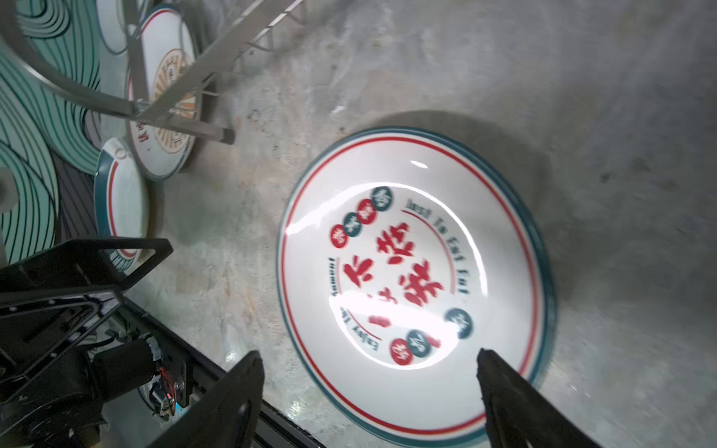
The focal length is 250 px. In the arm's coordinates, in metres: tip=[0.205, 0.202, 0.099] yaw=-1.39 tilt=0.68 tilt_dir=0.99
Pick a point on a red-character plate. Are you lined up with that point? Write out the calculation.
Red-character plate: at (415, 279)
Going straight down, the gripper lands at: (434, 295)
Offset right in the image ≈ -0.014 m
Offset up in the image ≈ 0.009 m
Image right, in the arm's axes = (cos(yaw), sin(yaw)) = (cos(-1.39), sin(-1.39)) = (0.180, -0.984)
Image up, in the arm's axes = (-sin(yaw), cos(yaw)) = (0.984, 0.180)
Move = offset right × image right + offset up × image up = -0.014 × (0.180, -0.984) + 0.009 × (0.984, 0.180) = (0.006, 0.015) m
Goal = tip + move = (0.205, 0.202) + (0.006, 0.015) = (0.211, 0.217) m
Distance to move = √(0.006² + 0.015²) = 0.016 m
Lined up (within 0.02 m)? 0.016 < 0.02, so yes
